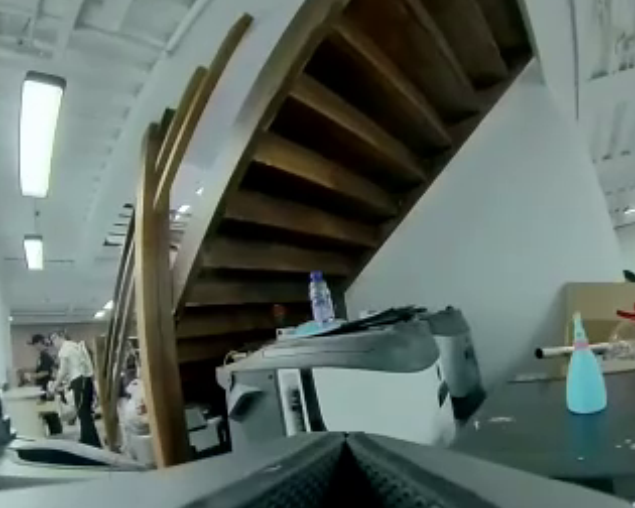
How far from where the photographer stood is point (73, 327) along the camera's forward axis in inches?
191.27

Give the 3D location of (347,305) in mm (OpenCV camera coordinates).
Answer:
(226, 390, 2264)

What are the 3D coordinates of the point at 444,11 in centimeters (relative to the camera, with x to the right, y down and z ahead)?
(55.9, -116.1, 115.3)

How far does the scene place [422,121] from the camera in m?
1.548

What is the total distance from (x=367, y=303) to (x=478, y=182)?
1134 millimetres

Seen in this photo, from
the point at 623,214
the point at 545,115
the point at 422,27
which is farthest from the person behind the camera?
the point at 623,214

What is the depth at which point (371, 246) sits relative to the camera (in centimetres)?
211.4

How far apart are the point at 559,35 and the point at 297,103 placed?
148.2 centimetres

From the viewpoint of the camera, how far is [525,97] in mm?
1590

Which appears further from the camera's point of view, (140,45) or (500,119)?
(500,119)

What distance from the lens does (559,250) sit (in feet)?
4.727

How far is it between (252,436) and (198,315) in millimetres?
1085

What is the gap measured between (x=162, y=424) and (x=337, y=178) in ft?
4.978

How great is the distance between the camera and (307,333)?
1025mm

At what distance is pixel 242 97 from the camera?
1.491 meters

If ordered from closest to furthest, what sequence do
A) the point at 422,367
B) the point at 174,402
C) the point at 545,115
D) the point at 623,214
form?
the point at 422,367
the point at 174,402
the point at 545,115
the point at 623,214

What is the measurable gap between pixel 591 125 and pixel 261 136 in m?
3.269

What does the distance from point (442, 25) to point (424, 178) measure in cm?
92.8

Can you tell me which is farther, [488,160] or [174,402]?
[488,160]

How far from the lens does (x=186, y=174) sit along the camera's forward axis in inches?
76.39

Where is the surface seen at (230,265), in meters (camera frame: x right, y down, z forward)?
(-0.442, 0.053, 1.532)

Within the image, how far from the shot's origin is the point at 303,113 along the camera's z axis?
1203 millimetres

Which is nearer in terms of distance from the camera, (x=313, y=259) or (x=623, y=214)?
(x=313, y=259)
